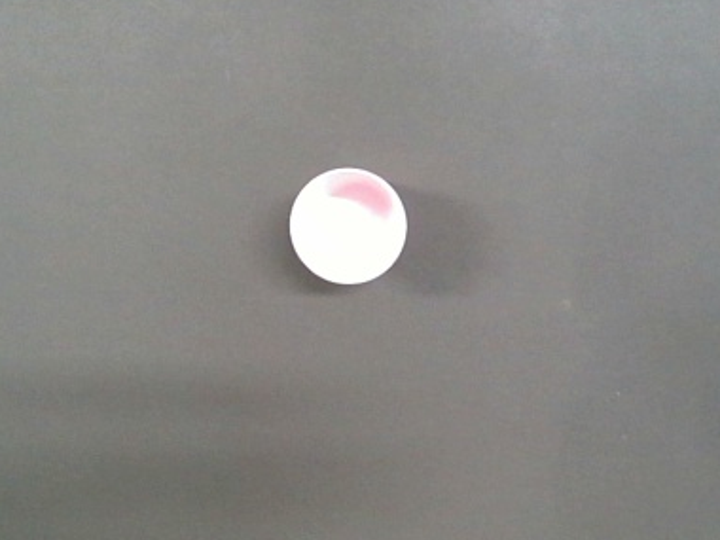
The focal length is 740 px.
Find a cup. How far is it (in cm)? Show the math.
Location: (347, 230)
Opposite edges: (288, 227), (408, 227)
Apparent span = 408 − 288 = 120 px
Real span ≈ 8.8 cm
Distance from the camera = focal length × real span ÷ apparent span = 740 × 8.8 ÷ 120 = 54.3 cm
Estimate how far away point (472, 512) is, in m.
0.622
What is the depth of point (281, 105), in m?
0.551
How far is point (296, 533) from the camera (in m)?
0.637
